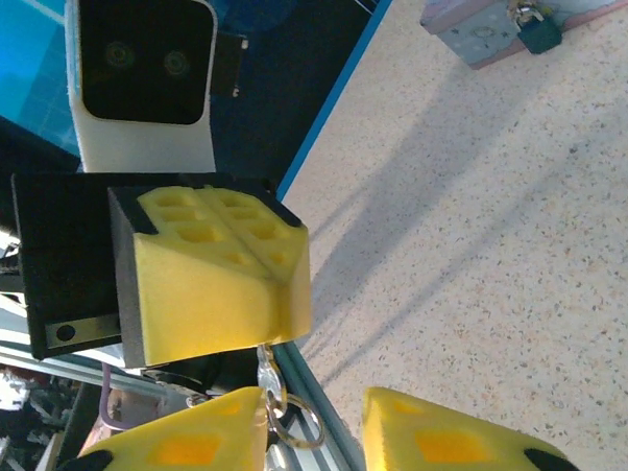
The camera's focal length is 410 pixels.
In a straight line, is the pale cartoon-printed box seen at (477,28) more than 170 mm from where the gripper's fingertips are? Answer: Yep.
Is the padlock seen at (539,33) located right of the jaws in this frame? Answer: Yep.
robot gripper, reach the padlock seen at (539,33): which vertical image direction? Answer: Up.
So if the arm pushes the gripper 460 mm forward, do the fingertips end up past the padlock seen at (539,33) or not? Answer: Yep.
